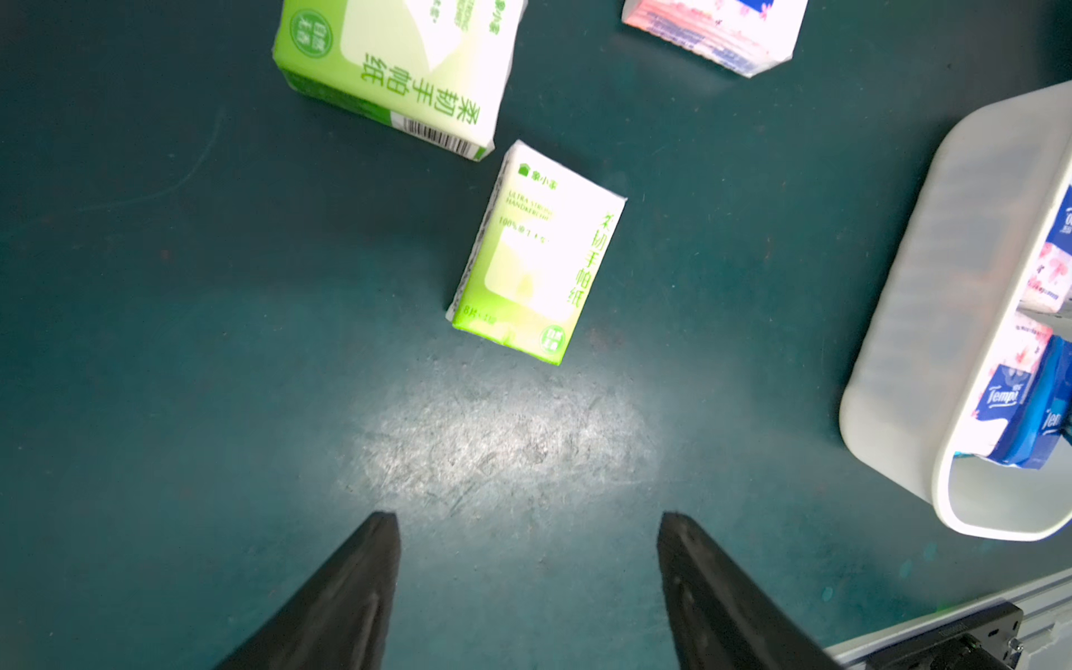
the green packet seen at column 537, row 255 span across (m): 0.051
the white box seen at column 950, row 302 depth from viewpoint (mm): 198
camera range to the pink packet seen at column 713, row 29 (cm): 15.6
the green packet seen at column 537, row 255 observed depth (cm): 15.0
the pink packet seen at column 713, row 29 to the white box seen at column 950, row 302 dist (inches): 7.3
